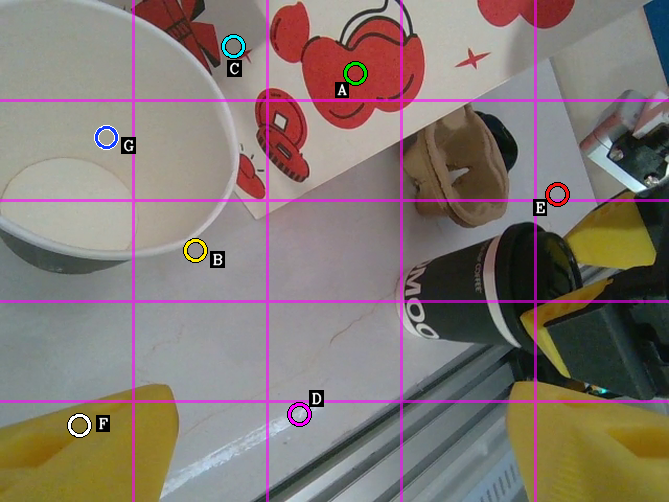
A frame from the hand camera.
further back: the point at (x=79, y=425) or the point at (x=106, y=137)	the point at (x=106, y=137)
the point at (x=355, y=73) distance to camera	6.9 inches
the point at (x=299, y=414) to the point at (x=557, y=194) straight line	19.7 inches
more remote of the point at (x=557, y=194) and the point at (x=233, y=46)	the point at (x=557, y=194)
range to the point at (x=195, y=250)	9.8 inches
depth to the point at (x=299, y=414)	10.6 inches
